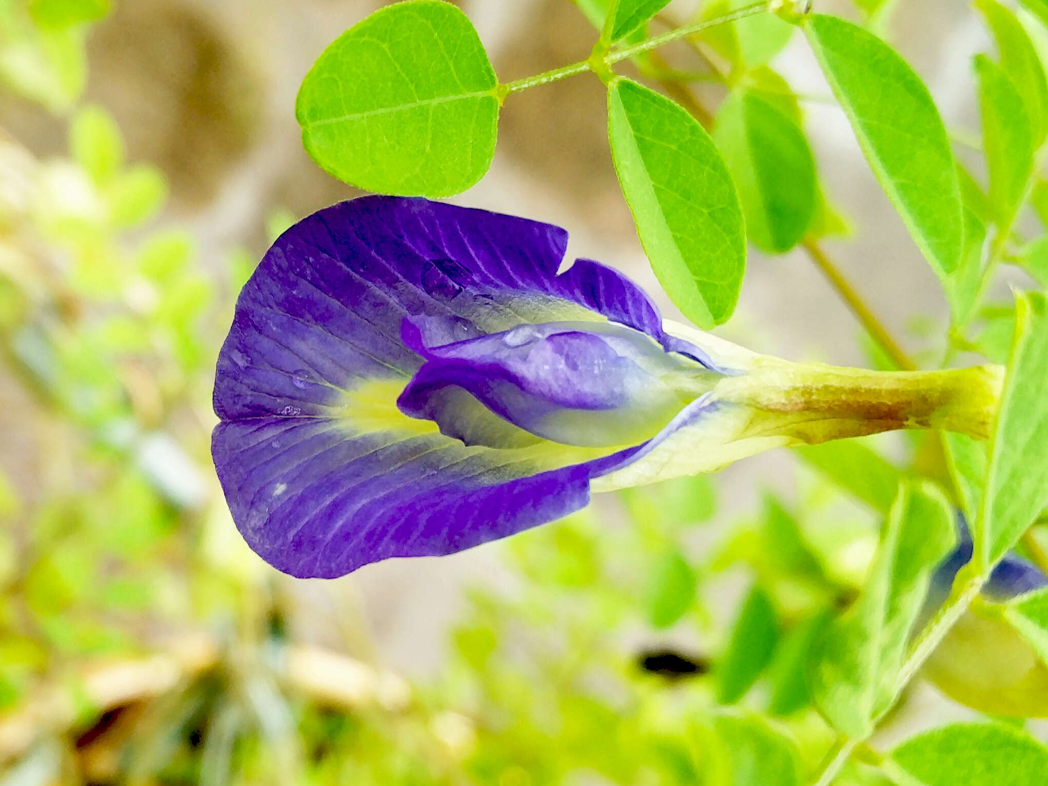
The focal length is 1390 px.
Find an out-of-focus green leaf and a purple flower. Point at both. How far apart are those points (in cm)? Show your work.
Out-of-focus green leaf: pixel (1030, 423), depth ≈ 8.5 cm
Purple flower: pixel (494, 389), depth ≈ 9.5 cm
Offset in the image plane ≈ 3.2 cm
Depth offset = 9.5 - 8.5 = 1.0 cm
Straight-line distance = √(offset in the image plane² + depth offset²) = √(3.2² + 1.0²) = 3.4 cm
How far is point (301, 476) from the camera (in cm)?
10.1
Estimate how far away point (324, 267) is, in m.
0.098
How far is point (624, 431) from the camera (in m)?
0.099
